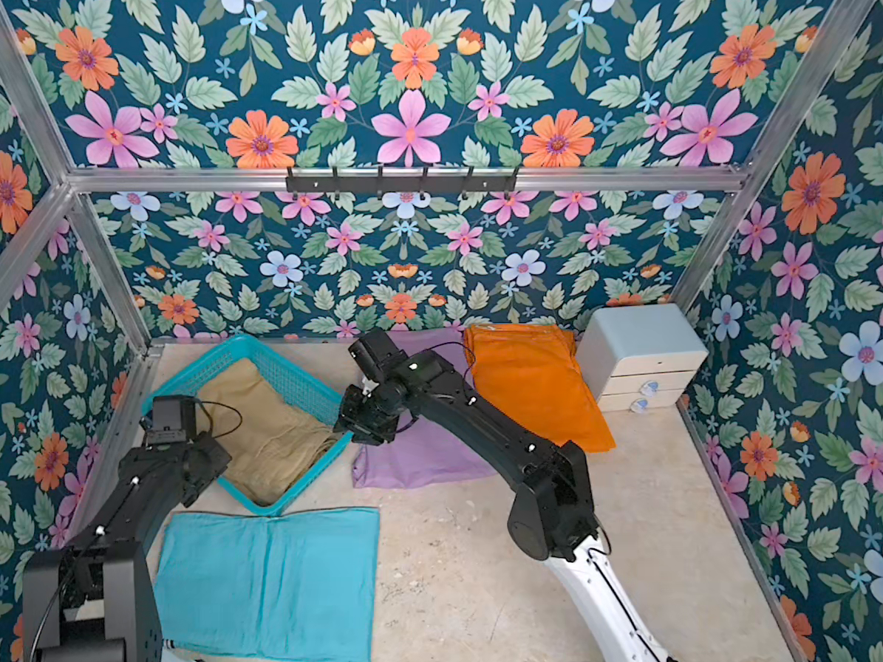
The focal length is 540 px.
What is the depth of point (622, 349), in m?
0.993
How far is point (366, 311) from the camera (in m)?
1.212
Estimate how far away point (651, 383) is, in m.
1.036
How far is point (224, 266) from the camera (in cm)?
111.6
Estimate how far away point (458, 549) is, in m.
0.925
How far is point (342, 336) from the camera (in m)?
1.262
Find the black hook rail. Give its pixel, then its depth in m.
(380, 184), 0.940 m
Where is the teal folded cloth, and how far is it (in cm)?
(299, 586), 86.2 cm
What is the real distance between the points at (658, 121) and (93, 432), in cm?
117.8
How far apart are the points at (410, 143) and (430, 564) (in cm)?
71.3
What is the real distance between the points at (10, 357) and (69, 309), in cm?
17.8
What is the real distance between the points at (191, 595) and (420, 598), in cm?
36.3
